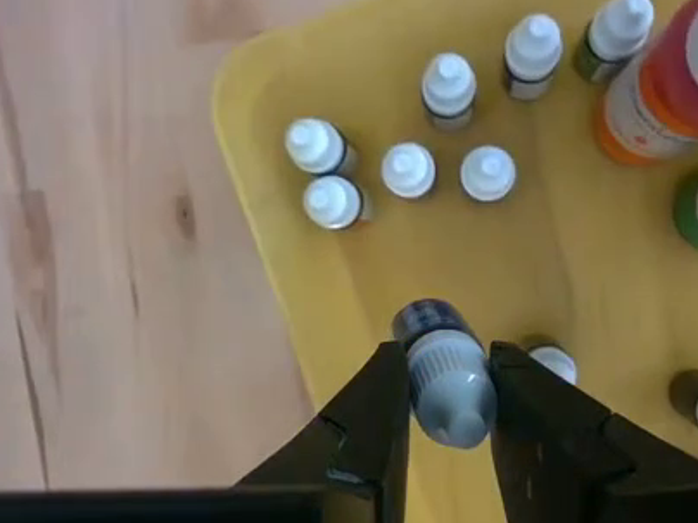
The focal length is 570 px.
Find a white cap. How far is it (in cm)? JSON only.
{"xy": [486, 166], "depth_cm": 17.6}
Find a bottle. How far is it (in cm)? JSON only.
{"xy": [617, 31], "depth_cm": 17.3}
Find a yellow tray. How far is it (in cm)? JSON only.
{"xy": [564, 263], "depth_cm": 21.8}
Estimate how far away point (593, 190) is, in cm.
21.5
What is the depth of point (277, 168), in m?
0.196
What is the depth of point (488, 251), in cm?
22.0
